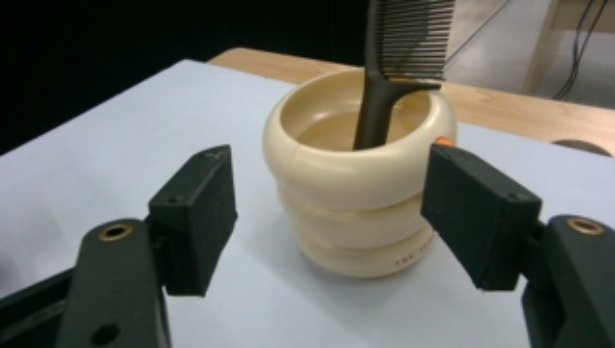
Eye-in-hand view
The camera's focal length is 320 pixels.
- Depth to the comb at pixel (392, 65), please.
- approximately 17.3 cm
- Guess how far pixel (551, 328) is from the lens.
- approximately 6.5 cm
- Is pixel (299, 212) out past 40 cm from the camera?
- no
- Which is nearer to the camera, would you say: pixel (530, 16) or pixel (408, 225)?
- pixel (408, 225)
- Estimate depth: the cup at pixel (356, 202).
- approximately 14.7 cm
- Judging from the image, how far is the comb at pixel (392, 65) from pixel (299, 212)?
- approximately 9.6 cm
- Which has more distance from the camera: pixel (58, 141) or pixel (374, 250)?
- pixel (58, 141)
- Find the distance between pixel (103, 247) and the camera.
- approximately 6.5 cm
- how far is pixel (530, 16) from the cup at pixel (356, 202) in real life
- approximately 246.8 cm
